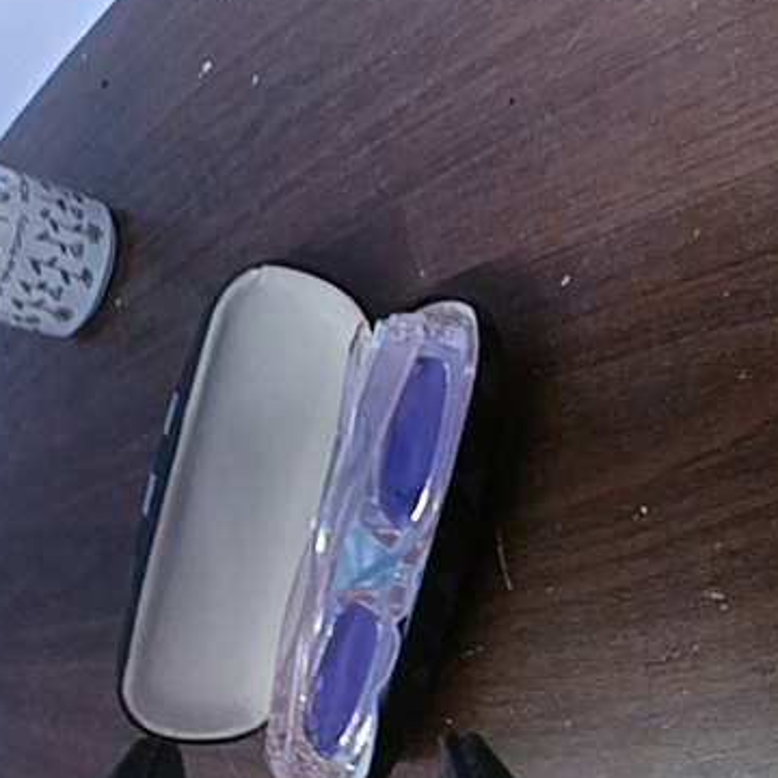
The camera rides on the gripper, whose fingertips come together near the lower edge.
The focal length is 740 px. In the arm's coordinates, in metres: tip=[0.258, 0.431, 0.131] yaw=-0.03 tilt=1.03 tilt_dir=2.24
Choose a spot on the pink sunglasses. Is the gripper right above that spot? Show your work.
Pink sunglasses: pixel (372, 556)
Going straight down, the gripper lands at: (637, 671)
Error right in the picture ≈ -0.069 m
Error up in the picture ≈ 0.037 m
Picture right, in the arm's axes = (cos(yaw), sin(yaw)) = (cos(-0.03), sin(-0.03)) = (1.000, -0.030)
Picture up, in the arm's axes = (-sin(yaw), cos(yaw)) = (0.030, 1.000)
Move = error right × picture right + error up × picture up = -0.069 × (1.000, -0.030) + 0.037 × (0.030, 1.000) = (-0.068, 0.039) m
New position = tip + move = (0.258, 0.431) + (-0.068, 0.039) = (0.190, 0.470) m
Length of the move = √((-0.068)² + 0.039²) = 0.078 m
Lined up (within 0.02 m)? 0.078 ≥ 0.02, so no
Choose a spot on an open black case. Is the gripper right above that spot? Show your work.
Open black case: pixel (238, 491)
Going straight down, the gripper lands at: (637, 671)
Error right in the picture ≈ -0.096 m
Error up in the picture ≈ 0.056 m
Picture right, in the arm's axes = (cos(yaw), sin(yaw)) = (cos(-0.03), sin(-0.03)) = (1.000, -0.030)
Picture up, in the arm's axes = (-sin(yaw), cos(yaw)) = (0.030, 1.000)
Move = error right × picture right + error up × picture up = -0.096 × (1.000, -0.030) + 0.056 × (0.030, 1.000) = (-0.094, 0.059) m
New position = tip + move = (0.258, 0.431) + (-0.094, 0.059) = (0.164, 0.490) m
Length of the move = √((-0.094)² + 0.059²) = 0.111 m
Lined up (within 0.02 m)? 0.111 ≥ 0.02, so no
